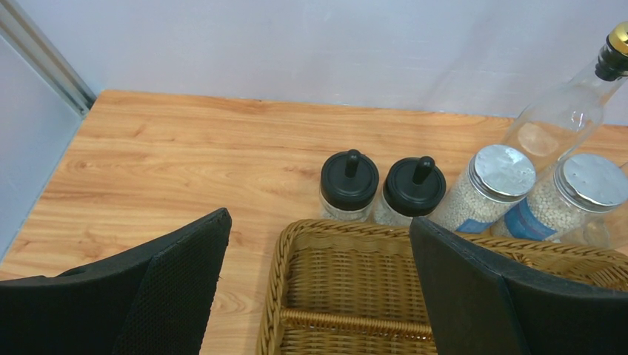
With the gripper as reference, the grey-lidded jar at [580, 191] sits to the right.
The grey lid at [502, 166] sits 23 cm from the gripper's fingertips.
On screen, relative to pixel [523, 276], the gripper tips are higher.
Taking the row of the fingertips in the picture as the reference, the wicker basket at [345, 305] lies below it.
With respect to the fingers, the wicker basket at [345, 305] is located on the right.
